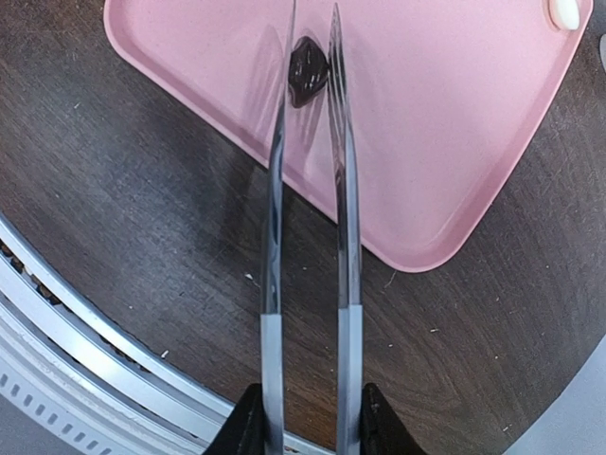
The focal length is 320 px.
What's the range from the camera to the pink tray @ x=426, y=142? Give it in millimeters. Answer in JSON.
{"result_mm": 158}
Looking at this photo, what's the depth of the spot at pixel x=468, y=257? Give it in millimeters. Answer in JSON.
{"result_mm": 185}
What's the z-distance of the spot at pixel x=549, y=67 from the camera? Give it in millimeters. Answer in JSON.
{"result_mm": 163}
